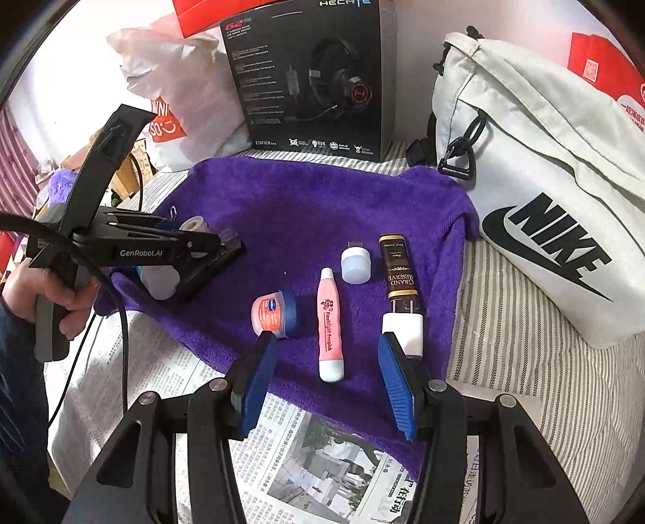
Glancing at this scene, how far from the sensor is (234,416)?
0.06 m

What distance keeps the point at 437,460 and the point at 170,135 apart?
17.13 inches

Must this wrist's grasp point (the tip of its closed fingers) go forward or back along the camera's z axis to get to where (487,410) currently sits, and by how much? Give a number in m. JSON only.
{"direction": "back", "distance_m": 0.065}

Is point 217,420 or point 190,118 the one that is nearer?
point 217,420

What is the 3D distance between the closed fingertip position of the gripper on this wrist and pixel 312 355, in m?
0.05

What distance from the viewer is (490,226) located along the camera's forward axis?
187 mm

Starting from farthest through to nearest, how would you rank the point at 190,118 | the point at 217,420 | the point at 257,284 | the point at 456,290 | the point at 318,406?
the point at 190,118 → the point at 257,284 → the point at 456,290 → the point at 318,406 → the point at 217,420

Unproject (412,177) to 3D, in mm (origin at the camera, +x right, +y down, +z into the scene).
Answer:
(84, -97, 226)

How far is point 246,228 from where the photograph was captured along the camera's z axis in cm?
25.0

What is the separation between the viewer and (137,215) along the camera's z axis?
0.18 meters

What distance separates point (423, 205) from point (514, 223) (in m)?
0.09

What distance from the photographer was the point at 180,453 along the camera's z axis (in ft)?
0.43

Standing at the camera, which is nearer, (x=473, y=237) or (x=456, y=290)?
(x=456, y=290)

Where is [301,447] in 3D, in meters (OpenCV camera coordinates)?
(-0.018, 0.117, 0.138)

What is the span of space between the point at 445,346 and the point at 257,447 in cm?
14.4

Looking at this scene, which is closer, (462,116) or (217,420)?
(217,420)

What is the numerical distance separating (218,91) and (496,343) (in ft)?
1.46

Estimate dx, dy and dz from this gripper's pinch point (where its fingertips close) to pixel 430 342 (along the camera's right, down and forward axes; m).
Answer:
(0.064, 0.007, 0.015)

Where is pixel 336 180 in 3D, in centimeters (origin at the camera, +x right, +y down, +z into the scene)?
(0.9, -9.7, 24.4)

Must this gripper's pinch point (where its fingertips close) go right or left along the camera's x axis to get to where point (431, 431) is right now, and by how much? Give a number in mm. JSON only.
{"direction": "right", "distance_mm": 31}

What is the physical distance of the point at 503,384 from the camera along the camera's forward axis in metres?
0.14

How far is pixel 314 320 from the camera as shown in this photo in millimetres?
185

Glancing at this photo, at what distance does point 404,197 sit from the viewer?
0.22 metres

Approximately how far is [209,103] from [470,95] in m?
0.33

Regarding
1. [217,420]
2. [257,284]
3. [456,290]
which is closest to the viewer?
[217,420]

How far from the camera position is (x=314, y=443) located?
5.47 inches

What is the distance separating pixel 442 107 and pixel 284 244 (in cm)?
20.2
